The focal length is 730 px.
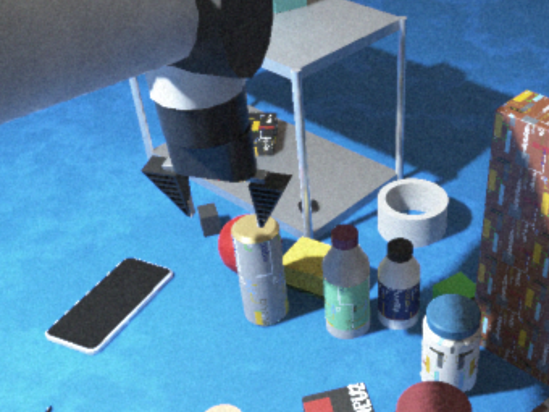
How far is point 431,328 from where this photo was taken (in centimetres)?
72.2

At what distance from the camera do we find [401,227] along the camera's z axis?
96.0 cm

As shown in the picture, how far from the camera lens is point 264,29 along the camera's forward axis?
596mm

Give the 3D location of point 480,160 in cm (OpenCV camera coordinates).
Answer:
(33.0, -7.4, 113.4)

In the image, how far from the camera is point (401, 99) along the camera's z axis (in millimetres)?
1021

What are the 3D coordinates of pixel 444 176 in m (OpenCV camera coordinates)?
(0.265, -0.046, 1.105)

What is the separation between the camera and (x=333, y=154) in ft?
3.789

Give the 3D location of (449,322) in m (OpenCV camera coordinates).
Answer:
(0.177, 0.118, 0.714)

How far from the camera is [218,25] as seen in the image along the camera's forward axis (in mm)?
523

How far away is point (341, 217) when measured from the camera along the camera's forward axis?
1033 mm

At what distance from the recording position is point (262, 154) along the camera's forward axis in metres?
1.164

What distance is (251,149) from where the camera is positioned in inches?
25.62
